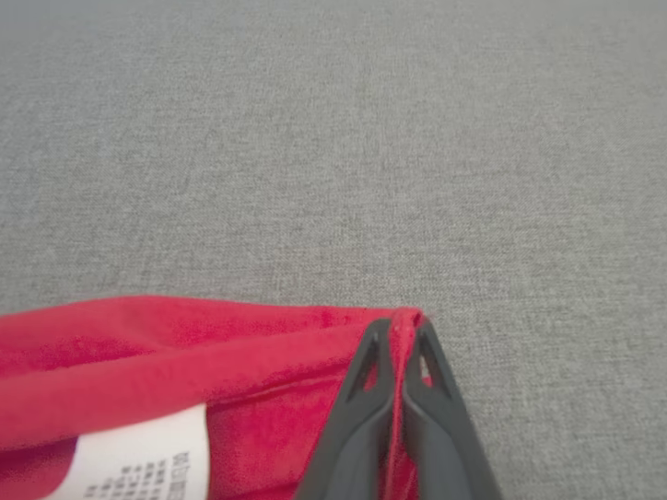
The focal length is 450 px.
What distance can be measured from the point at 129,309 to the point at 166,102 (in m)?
0.113

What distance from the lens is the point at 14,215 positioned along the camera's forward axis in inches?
6.70

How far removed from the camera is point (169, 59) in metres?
0.238

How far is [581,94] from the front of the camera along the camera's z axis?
0.187 metres

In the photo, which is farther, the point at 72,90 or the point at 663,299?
the point at 72,90

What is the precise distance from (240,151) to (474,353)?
11.4 centimetres

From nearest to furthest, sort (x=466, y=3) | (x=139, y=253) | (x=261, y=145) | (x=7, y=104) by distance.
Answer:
(x=139, y=253) < (x=261, y=145) < (x=7, y=104) < (x=466, y=3)

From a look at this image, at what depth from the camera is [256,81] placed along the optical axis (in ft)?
0.699

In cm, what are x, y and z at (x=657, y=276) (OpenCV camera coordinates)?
(10.0, 0.8, 12.8)

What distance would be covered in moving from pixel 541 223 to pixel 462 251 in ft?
0.098

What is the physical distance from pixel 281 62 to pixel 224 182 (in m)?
0.086

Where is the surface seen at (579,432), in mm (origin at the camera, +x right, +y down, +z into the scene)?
(62, 46, 104)

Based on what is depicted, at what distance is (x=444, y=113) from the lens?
18.5 cm

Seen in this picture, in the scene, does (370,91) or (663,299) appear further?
(370,91)

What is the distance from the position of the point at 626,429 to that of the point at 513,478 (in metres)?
0.033

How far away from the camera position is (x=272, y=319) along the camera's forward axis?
125 mm

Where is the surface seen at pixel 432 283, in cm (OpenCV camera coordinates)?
(3.0, 1.0, 13.4)

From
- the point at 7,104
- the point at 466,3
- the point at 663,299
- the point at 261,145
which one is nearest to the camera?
the point at 663,299

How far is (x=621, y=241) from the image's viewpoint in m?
0.137

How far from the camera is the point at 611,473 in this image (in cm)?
9.7

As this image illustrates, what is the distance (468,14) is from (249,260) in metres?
0.190

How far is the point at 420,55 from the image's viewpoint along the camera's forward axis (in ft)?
0.708

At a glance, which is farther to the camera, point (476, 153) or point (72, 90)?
point (72, 90)
